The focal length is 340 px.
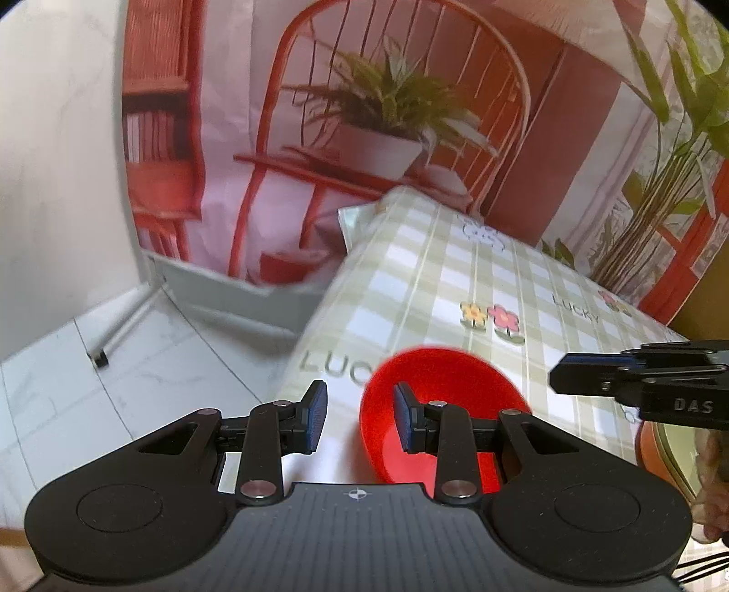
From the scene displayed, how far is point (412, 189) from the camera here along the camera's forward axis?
548mm

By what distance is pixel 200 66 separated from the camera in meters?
0.413

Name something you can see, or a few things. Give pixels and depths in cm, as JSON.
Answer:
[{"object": "red bowl", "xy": [433, 378], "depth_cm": 20.6}, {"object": "table", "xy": [524, 282], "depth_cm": 41.2}]

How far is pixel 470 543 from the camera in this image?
44 mm

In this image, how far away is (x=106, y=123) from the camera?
19.01 inches

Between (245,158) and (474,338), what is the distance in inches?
19.46

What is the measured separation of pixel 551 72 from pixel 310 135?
39.6cm

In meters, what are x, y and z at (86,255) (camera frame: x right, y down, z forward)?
(-0.649, -0.123, 0.620)

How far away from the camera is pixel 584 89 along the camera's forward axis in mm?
345

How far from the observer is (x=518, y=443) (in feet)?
0.241

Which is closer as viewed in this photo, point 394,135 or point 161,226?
point 394,135

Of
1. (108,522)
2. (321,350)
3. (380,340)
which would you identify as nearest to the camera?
(108,522)

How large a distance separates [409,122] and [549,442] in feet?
1.677

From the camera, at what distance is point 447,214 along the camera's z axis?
0.503m

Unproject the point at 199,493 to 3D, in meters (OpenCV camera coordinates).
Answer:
(-0.031, 0.037, 0.054)

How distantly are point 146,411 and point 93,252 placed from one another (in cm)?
40.3

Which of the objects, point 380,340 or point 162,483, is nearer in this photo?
point 162,483

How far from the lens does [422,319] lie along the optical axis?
30.2 cm
